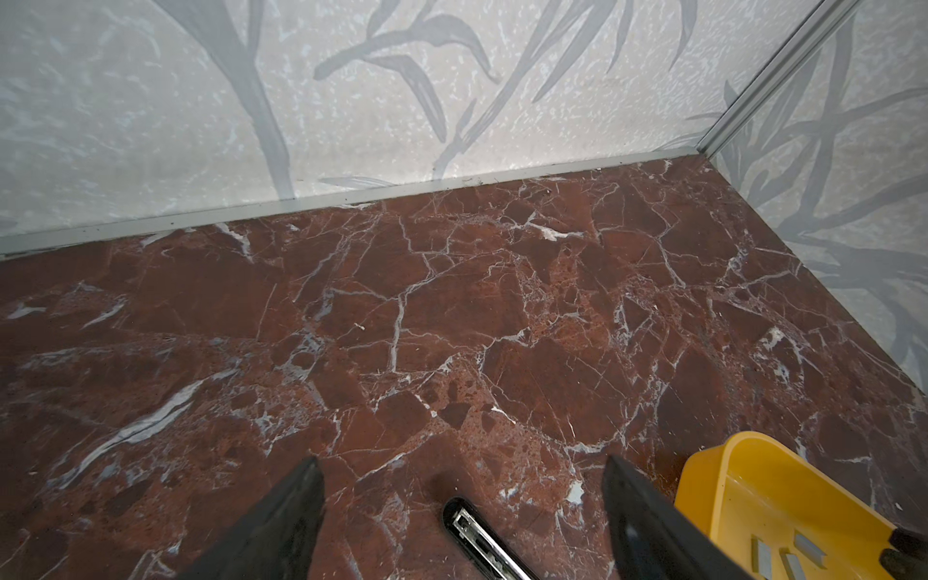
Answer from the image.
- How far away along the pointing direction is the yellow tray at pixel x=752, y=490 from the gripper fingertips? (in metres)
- 0.15 metres.
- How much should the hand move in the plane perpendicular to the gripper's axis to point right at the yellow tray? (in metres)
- Right by 0.30 metres, down by 0.24 metres.
